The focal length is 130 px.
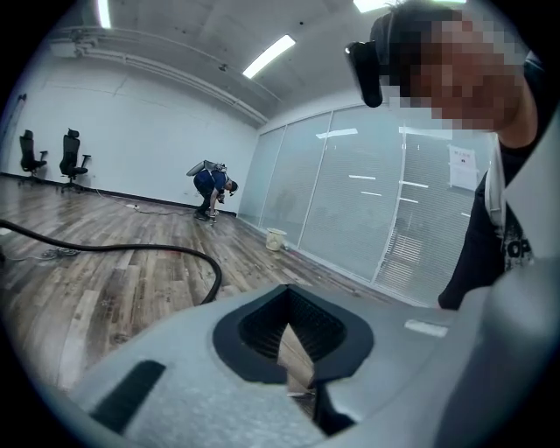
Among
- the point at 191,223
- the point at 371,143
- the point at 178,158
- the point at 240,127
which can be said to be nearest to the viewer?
the point at 371,143

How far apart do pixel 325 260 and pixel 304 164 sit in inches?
60.19

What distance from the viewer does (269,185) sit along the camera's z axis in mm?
2638

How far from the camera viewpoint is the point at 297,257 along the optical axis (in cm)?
169.1

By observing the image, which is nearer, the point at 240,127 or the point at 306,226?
the point at 306,226

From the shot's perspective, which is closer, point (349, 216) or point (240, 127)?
point (349, 216)

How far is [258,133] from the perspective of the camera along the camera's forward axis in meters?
3.231

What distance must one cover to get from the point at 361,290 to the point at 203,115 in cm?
436.8

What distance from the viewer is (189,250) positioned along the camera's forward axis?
0.960 m

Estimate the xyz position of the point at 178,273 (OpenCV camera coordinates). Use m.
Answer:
(-0.672, 0.309, 0.684)

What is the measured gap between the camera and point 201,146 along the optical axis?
253.8 cm

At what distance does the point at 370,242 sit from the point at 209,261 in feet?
5.155

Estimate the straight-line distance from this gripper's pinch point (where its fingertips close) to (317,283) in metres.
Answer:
1.165

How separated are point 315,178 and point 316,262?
121.2 centimetres

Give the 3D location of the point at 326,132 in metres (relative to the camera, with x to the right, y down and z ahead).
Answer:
(0.657, -1.457, 1.805)

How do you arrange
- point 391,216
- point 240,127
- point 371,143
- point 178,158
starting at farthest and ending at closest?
1. point 240,127
2. point 178,158
3. point 371,143
4. point 391,216

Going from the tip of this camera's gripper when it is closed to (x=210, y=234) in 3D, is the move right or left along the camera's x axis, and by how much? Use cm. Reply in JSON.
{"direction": "left", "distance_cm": 97.6}

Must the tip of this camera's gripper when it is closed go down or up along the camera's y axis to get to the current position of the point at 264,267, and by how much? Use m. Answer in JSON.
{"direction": "down", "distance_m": 0.336}

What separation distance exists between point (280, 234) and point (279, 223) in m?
0.596

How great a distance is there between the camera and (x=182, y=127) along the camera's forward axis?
2117mm

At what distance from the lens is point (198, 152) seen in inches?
99.43

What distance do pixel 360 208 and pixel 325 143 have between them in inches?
45.62

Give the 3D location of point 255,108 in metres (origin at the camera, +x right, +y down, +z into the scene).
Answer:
(-0.797, -3.076, 2.827)

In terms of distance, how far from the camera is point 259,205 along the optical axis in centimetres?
278.9

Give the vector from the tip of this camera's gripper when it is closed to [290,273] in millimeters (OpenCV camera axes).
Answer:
(46, 403, 1090)

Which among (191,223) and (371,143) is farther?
(191,223)

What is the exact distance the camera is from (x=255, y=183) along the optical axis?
2991 mm
